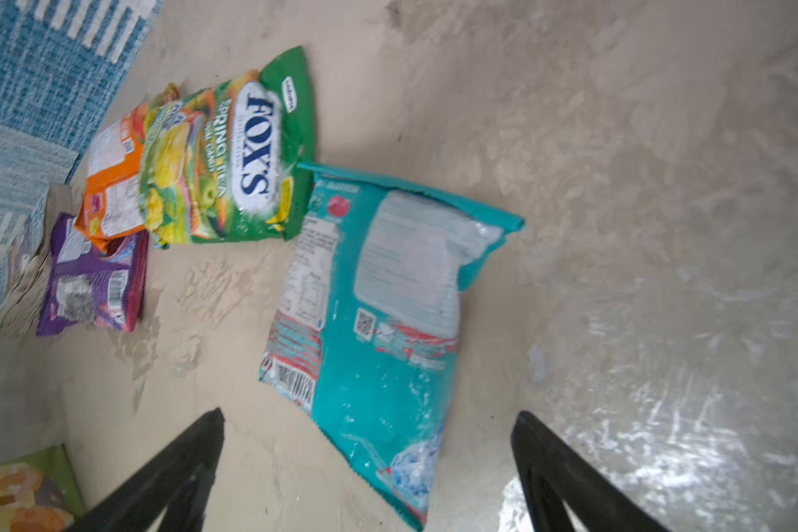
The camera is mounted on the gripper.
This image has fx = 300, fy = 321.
Operator: Relative to the green packet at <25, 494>, is the bag at <394, 244> on the left or the right in the image?
Robot: right
Operator: in terms of distance from the camera, is the bag at <394, 244> farther or closer than the green packet?
Robot: closer
Operator: Picture-wise, is the bag at <394, 244> up or down from the green packet?
Robot: up
